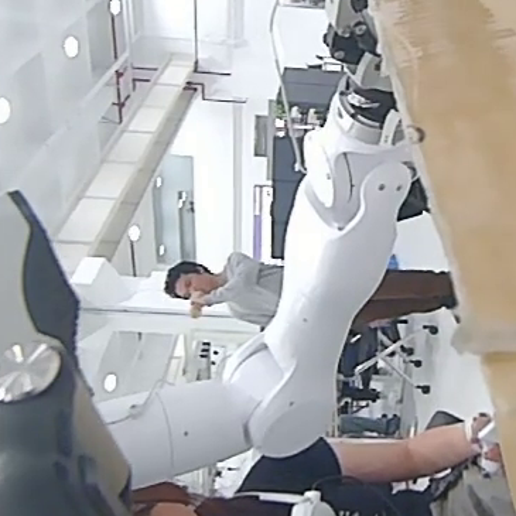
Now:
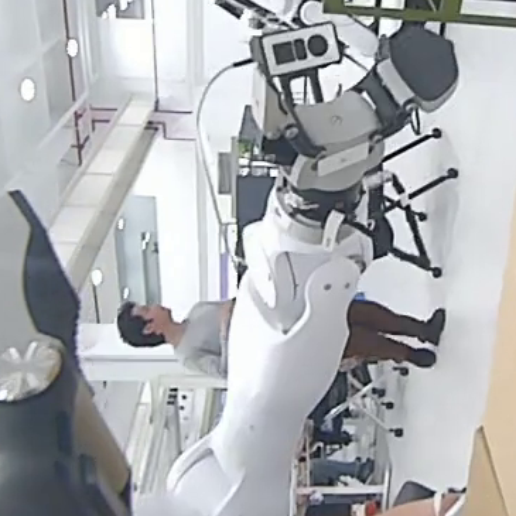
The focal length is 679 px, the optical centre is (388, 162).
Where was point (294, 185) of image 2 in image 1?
[357, 86]
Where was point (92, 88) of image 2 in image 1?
[133, 47]
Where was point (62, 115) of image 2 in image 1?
[104, 73]
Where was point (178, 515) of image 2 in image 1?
[239, 408]
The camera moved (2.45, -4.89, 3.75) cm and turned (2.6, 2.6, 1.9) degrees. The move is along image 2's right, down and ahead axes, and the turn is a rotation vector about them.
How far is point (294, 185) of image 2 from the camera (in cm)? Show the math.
In image 1: (357, 86)
Lens distortion: small
Without the rotation = (357, 86) rotated by (-2.6, -2.6, -1.9) degrees = (324, 118)
Parallax in y = 118 − 185 = -67 px
Pixels from centre = 118 − 162 = -44 px
Depth = (focal length × move down − pixels from centre × move ahead) ÷ parallax = (679 × (-4.89) − (-44) × 3.75) ÷ (-67) = (-3320.31 − (-165)) ÷ (-67) = -3155.31 ÷ (-67) = 47.1 cm
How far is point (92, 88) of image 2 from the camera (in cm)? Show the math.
In image 1: (133, 47)
Lens distortion: small
Without the rotation = (133, 47) rotated by (-2.6, -2.6, -1.9) degrees = (96, 86)
Parallax in x = 96 − 92 = 4 px, too small to triangulate
Estimated depth ≈ 687.6 cm
